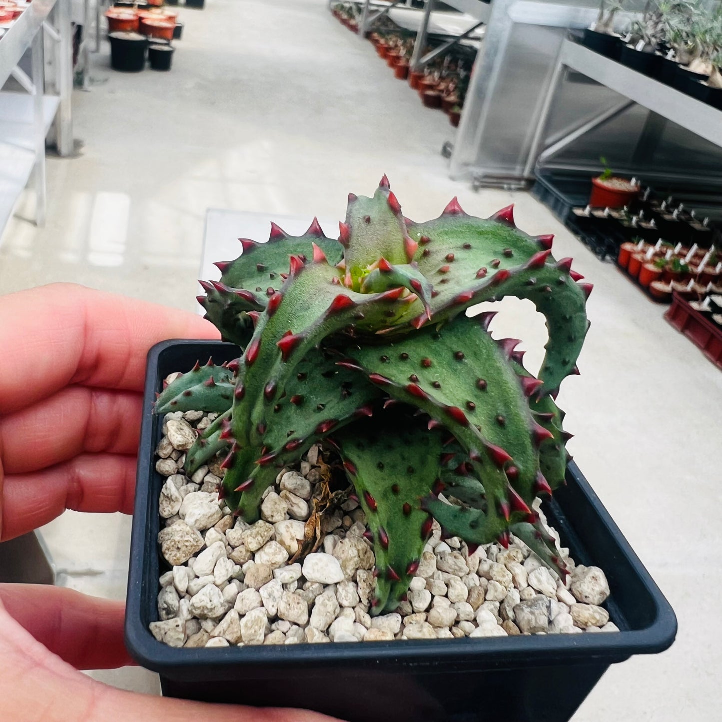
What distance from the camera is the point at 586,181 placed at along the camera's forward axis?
3426 millimetres

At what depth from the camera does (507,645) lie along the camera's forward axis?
1.59 ft

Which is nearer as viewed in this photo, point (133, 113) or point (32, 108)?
point (32, 108)

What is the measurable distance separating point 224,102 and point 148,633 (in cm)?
383

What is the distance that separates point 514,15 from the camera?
297 centimetres

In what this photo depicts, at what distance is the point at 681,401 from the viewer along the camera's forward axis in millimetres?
2031

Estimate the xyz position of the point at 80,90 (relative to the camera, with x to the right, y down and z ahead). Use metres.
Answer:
(-1.49, -1.44, 3.66)

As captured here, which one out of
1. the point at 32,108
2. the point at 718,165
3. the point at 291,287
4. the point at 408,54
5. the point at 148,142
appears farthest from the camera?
the point at 408,54

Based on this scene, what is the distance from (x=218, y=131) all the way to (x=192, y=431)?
3.05 meters

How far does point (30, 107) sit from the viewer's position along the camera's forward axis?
8.00ft

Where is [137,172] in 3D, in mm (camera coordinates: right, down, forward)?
(-912, -771, 2811)

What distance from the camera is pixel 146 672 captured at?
1.15 m

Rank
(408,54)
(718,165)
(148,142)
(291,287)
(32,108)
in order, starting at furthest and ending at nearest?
(408,54), (718,165), (148,142), (32,108), (291,287)

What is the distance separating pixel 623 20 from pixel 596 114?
41 centimetres

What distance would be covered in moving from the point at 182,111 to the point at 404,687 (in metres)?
3.59

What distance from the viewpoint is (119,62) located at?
412 centimetres

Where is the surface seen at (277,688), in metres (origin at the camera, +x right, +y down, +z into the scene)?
(-0.06, 0.25, 0.51)

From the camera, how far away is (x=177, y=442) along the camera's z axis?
2.17 ft

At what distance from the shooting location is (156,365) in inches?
28.4

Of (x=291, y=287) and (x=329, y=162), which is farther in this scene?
(x=329, y=162)

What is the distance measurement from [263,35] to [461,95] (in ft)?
7.17

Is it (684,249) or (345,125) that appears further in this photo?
(345,125)

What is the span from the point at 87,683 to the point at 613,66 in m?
2.86
